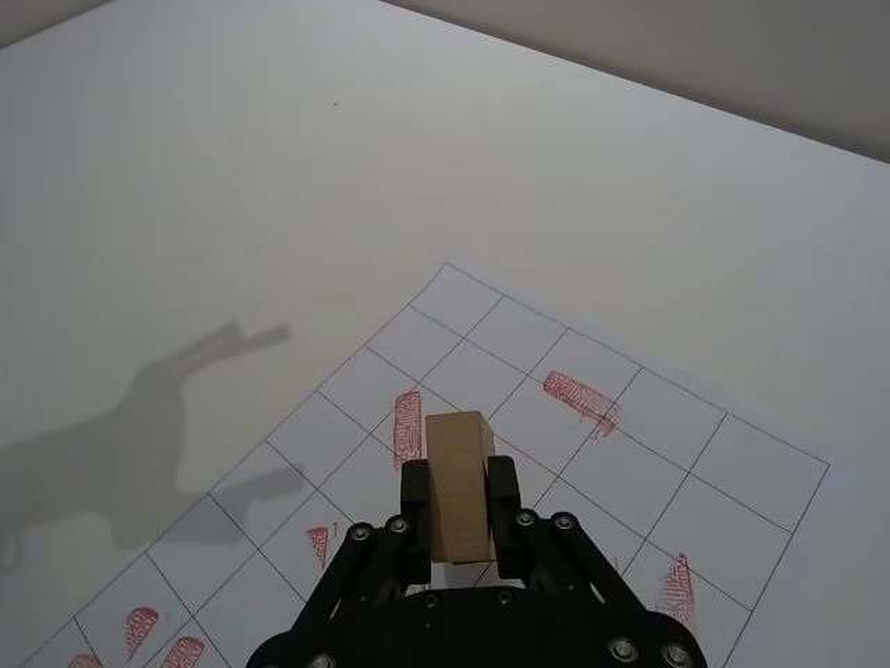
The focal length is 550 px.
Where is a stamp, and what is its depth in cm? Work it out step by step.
Location: (573, 393)
Opposite edges: (553, 370), (613, 428)
Size in the image = sqrt((613 - 553)^2 + (428 - 370)^2) = 83 px
True size ≈ 3.6 cm
Distance = focal length * true size / size in the image = 550 * 3.6 / 83 = 23.9 cm
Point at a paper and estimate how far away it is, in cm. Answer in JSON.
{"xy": [693, 500], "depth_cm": 20.6}
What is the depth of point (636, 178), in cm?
30.5
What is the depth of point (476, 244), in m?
0.298
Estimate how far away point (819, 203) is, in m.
0.272
